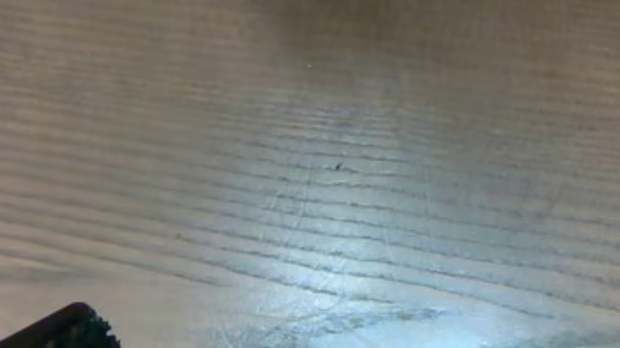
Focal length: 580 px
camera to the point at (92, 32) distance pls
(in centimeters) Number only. 23.3
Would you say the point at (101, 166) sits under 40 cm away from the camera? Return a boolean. True
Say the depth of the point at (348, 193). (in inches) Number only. 9.0
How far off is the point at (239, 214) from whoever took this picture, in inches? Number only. 9.4
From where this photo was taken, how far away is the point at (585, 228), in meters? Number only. 0.217
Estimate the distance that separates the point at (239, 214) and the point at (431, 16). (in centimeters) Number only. 10.9
